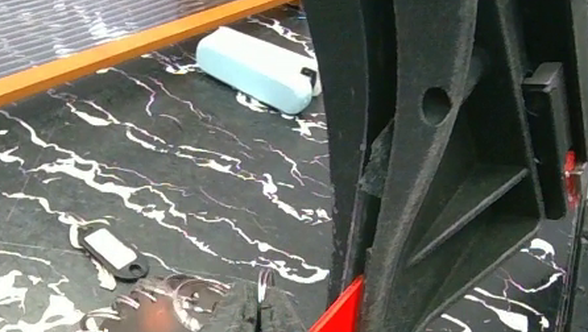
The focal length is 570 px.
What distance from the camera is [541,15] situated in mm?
161

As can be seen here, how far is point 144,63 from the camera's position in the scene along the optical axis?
489 mm

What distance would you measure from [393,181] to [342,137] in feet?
0.074

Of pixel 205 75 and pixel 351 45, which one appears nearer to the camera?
pixel 351 45

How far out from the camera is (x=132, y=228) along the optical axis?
335 mm

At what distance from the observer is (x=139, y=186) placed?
36.6 cm

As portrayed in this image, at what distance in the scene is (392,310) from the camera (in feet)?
0.515

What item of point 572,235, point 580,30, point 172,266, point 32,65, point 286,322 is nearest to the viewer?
point 286,322

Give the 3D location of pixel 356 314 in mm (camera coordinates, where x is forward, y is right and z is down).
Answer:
(157, 17, 41)

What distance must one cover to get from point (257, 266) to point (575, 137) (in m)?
0.199

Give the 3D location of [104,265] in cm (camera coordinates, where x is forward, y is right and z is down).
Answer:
(30.7, -10.5, 5.5)

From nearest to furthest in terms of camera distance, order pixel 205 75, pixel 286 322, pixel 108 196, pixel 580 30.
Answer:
pixel 286 322, pixel 580 30, pixel 108 196, pixel 205 75

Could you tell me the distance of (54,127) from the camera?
1.307 feet

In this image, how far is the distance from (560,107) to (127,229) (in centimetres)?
24.8

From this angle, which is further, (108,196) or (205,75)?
(205,75)

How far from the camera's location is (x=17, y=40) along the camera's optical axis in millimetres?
468

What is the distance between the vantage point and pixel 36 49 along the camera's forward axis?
1.518ft

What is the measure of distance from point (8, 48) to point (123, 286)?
262 millimetres

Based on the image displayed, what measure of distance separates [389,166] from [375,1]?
4.4 cm

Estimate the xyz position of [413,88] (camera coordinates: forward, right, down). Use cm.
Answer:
(15.2, 3.1, -2.0)

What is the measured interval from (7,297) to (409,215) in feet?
0.742

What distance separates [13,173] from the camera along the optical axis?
0.353 meters
